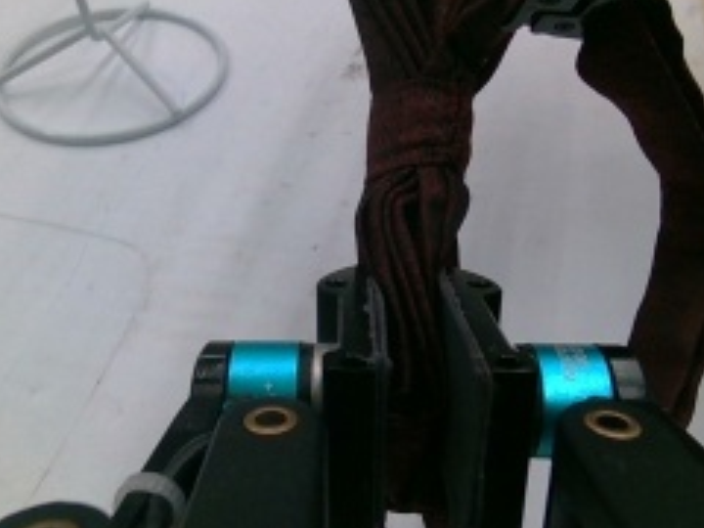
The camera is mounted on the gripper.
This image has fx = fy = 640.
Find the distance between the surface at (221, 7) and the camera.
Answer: Depth: 436 millimeters.
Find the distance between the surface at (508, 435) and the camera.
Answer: Depth: 75 millimeters.
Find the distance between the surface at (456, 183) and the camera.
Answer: Depth: 95 millimeters.
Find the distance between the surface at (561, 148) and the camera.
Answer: Depth: 347 millimeters.
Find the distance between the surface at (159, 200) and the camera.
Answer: Depth: 316 millimeters.
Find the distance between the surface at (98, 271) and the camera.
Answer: Depth: 286 millimeters.
